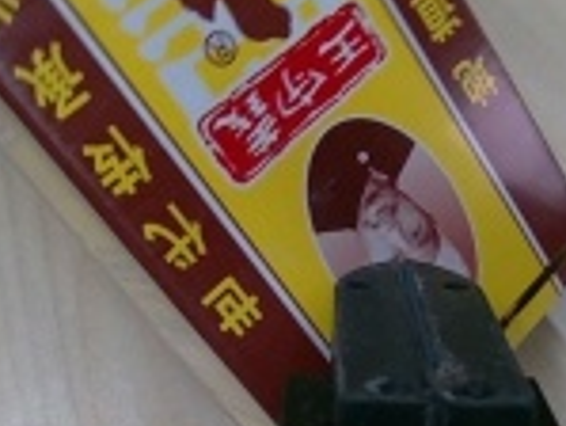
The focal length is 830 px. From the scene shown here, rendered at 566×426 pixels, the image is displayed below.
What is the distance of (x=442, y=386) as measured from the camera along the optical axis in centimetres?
7.6

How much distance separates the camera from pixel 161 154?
11.0 centimetres

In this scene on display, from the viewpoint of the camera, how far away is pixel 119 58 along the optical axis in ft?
0.353

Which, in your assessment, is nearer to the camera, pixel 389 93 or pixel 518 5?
pixel 389 93

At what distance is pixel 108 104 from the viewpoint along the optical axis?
0.352 feet

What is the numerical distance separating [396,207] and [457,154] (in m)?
0.020

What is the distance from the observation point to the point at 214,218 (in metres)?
0.114

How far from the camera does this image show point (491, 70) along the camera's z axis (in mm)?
125

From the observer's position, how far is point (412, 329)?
87 millimetres

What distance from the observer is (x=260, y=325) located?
99 millimetres

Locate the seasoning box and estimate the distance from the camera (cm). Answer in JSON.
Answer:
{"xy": [161, 20], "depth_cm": 11.0}

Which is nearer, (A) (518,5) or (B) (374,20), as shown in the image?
(B) (374,20)

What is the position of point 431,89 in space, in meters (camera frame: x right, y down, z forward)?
(0.023, -0.019, 0.127)

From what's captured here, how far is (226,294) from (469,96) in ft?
0.164

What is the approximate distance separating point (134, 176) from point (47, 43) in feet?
0.064

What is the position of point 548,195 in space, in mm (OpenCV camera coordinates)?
(43, -3, 133)
